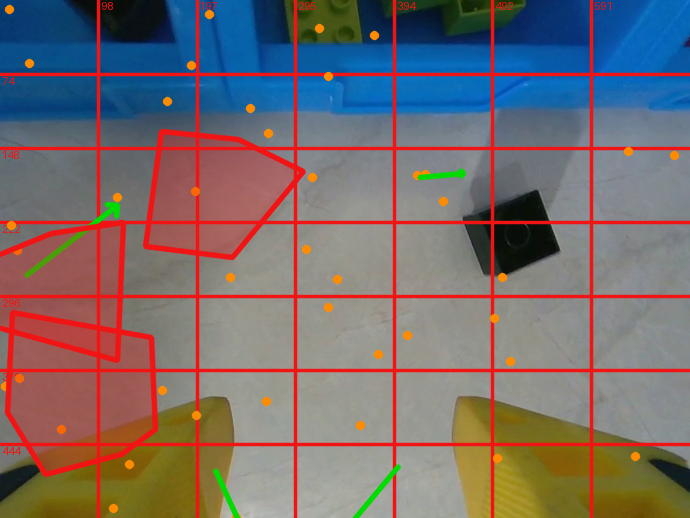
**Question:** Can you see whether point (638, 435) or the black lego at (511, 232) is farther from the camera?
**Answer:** Point (638, 435).

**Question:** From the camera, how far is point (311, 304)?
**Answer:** 8.2 inches.

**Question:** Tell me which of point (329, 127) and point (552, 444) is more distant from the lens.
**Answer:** Point (329, 127).

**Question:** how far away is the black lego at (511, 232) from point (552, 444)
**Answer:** 5.5 inches.

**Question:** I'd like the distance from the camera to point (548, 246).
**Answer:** 7.7 inches.

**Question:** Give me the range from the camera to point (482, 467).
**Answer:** 3.0 inches.

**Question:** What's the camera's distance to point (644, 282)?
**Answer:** 9.0 inches.

